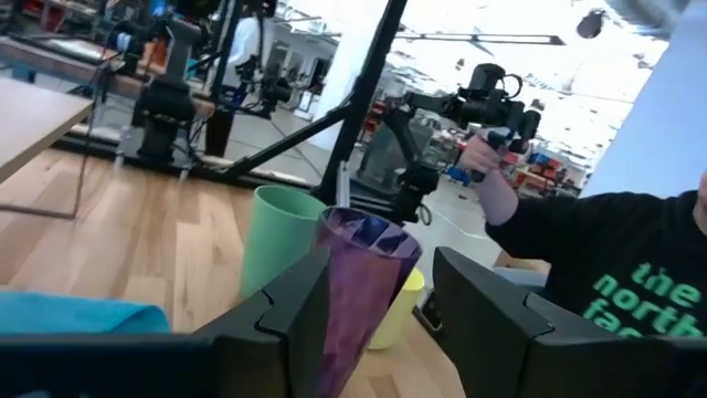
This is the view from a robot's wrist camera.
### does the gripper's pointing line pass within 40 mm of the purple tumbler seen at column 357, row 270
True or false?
false

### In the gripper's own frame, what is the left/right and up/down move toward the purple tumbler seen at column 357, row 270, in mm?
10 mm to the left and 83 mm down

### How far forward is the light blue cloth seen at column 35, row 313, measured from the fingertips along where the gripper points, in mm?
roughly 127 mm

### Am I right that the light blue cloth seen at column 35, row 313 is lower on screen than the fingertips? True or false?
true

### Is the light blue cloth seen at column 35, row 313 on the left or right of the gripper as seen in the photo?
left

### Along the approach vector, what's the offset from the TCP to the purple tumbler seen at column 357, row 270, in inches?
roughly 5.3 in

